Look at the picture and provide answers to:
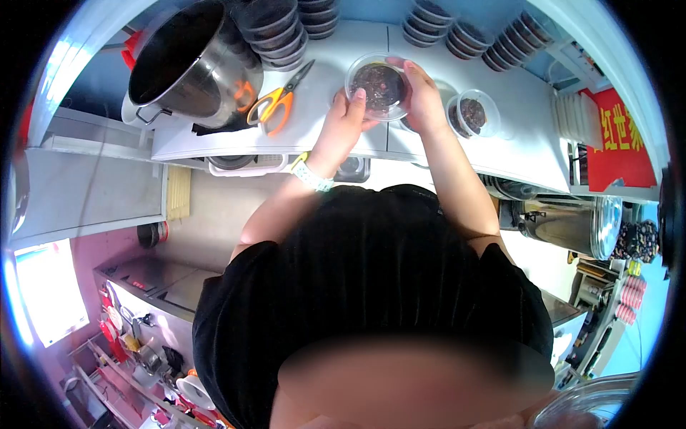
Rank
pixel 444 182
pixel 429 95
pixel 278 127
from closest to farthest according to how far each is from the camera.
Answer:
pixel 429 95
pixel 444 182
pixel 278 127

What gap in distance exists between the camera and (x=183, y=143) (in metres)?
0.47

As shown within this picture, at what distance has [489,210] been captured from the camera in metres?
0.31

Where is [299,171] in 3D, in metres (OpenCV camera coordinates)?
(-0.062, -0.067, 0.320)

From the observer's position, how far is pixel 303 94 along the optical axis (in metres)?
0.45

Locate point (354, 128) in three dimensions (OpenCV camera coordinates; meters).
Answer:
(0.018, -0.125, 0.294)

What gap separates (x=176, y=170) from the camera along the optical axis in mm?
1180

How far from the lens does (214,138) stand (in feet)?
1.56

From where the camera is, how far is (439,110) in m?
0.28

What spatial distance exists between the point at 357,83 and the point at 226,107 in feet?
1.09

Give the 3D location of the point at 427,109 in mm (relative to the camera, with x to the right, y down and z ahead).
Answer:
(126, -156, 275)

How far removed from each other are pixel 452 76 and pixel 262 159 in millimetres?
780

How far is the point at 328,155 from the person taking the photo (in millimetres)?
307

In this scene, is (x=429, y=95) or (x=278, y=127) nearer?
(x=429, y=95)

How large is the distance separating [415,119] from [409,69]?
0.265 feet

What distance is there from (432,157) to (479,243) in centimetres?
15.8

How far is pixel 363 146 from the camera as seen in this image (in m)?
0.46

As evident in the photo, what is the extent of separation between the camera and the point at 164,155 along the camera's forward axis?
48.6 cm

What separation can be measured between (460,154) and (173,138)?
700 millimetres

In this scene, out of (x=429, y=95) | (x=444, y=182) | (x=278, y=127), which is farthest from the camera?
(x=278, y=127)

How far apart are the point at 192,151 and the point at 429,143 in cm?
58.3
